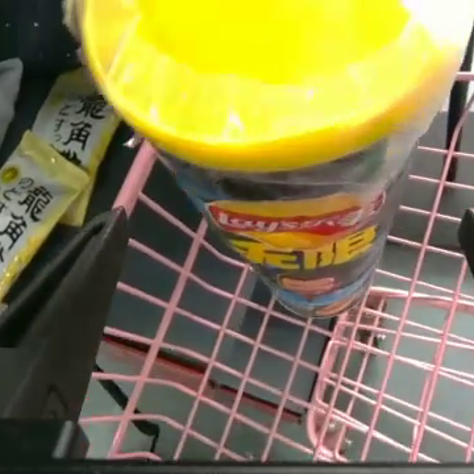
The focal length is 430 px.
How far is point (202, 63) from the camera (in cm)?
7.0
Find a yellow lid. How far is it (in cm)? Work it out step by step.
Position in the image: (262, 84)
Edge pixels: (99, 85), (445, 85)
Size in the image = 445 - 99 = 346 px
True size: about 5.8 cm
Distance = focal length * true size / size in the image = 430 * 5.8 / 346 = 7.2 cm
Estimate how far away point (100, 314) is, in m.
0.099
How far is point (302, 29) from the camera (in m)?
0.068
